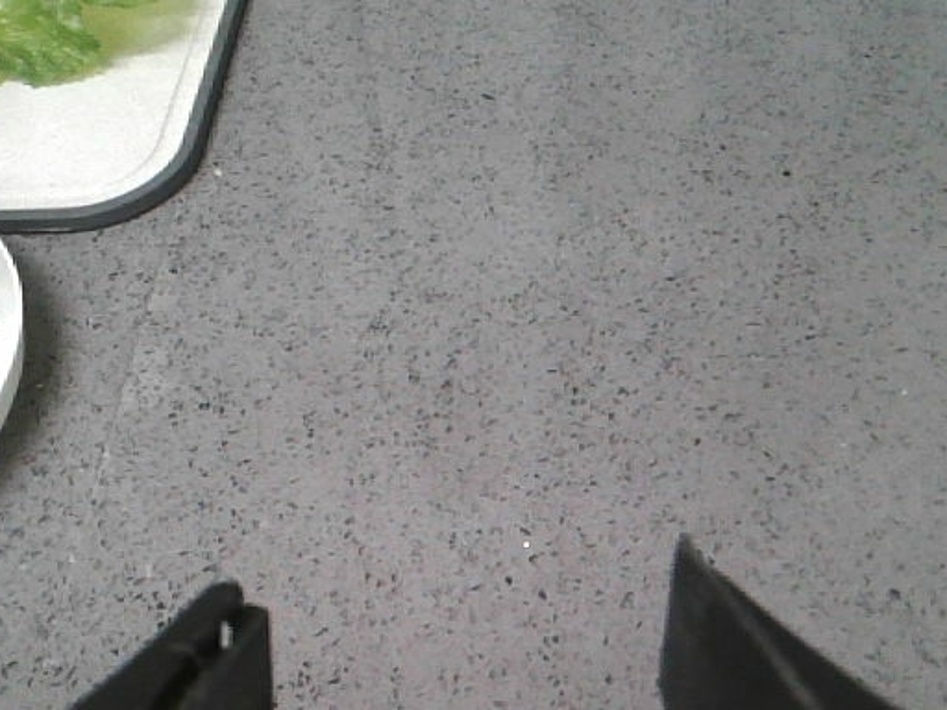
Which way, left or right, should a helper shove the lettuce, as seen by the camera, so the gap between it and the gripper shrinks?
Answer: right
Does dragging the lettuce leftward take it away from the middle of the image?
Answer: yes
